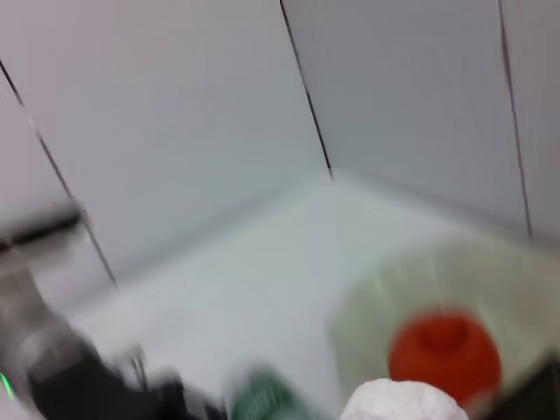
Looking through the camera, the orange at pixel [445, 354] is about 40.2 cm away.
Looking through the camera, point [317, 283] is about 63.0 cm away.
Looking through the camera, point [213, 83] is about 82.3 cm away.
